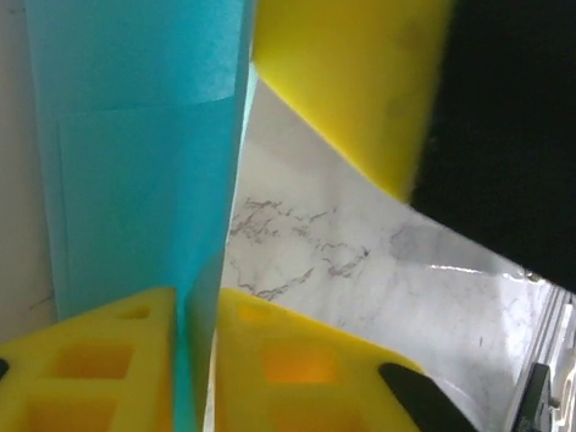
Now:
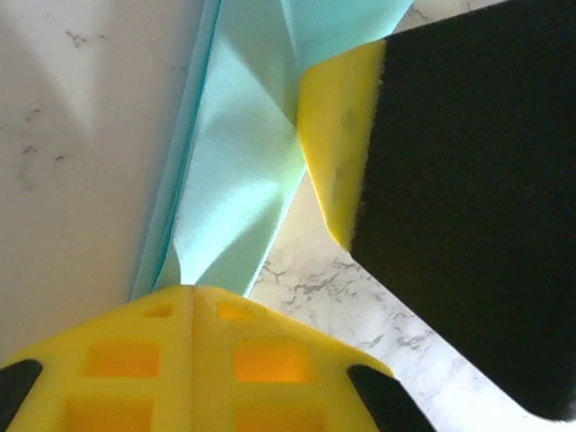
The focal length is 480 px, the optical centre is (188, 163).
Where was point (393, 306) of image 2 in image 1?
[319, 238]
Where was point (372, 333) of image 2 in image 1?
[301, 269]
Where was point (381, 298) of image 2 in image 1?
[304, 232]
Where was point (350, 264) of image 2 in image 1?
[266, 202]
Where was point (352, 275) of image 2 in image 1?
[269, 213]
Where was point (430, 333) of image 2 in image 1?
[360, 258]
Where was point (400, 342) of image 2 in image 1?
[332, 272]
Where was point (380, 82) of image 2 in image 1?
moved
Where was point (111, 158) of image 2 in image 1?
out of view
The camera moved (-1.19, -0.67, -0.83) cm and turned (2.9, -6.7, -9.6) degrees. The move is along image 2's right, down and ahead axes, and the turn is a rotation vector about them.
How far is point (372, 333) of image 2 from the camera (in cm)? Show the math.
Same point in image 1: (301, 269)
Lens distortion: small
With the camera's turn undone = (301, 269) rotated by (-2.9, 6.7, 9.6) degrees = (341, 322)
Disparity in x = 341 - 372 = -31 px
Pixels from centre = 341 - 188 = 153 px
Depth = (focal length * move right - pixels from centre * move ahead) / disparity = (480 * (-1.19) - 153 * (-0.83)) / (-31) = (-571.2 - (-126.99)) / (-31) = -444.21 / (-31) = 14.3 cm
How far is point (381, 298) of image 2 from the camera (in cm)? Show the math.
Same point in image 1: (304, 232)
Lens distortion: small
With the camera's turn undone = (304, 232) rotated by (-2.9, 6.7, 9.6) degrees = (351, 284)
Disparity in x = 351 - 381 = -30 px
Pixels from centre = 351 - 188 = 163 px
Depth = (focal length * move right - pixels from centre * move ahead) / disparity = (480 * (-1.19) - 163 * (-0.83)) / (-30) = (-571.2 - (-135.29)) / (-30) = -435.91 / (-30) = 14.5 cm
